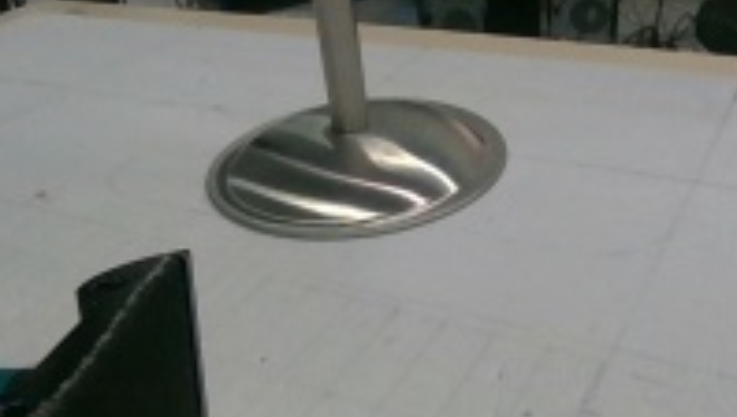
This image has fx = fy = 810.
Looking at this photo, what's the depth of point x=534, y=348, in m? 0.268
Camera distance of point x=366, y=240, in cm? 34.2
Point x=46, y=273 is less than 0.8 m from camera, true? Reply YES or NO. YES
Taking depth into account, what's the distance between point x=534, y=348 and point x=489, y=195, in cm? 10.9
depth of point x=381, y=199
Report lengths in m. 0.359
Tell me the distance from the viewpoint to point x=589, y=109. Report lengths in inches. 17.0
